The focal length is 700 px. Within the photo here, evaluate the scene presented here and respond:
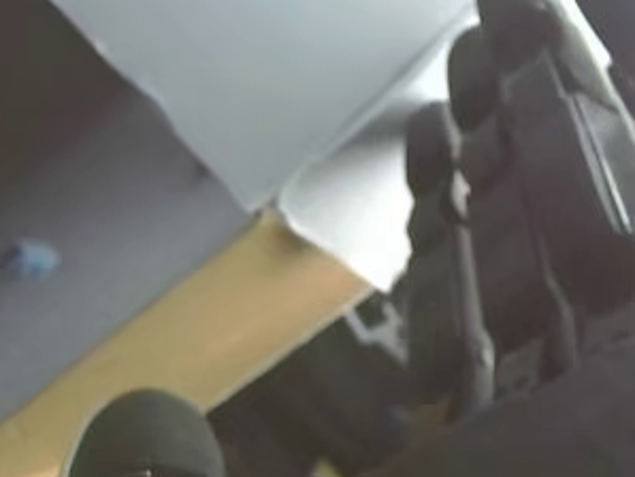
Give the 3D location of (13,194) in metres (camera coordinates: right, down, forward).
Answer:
(-0.154, -0.022, 0.416)

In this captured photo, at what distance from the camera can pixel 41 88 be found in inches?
14.48

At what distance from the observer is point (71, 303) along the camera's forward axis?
21.44 inches

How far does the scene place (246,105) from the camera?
0.648ft

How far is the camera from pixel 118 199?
1.581 feet

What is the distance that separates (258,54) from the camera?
0.651 ft

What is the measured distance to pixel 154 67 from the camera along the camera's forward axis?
0.684 feet

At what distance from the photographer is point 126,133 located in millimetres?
434

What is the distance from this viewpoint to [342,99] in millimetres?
188

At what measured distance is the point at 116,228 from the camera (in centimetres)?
50.7

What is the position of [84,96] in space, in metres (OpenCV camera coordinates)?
(-0.113, -0.070, 0.391)
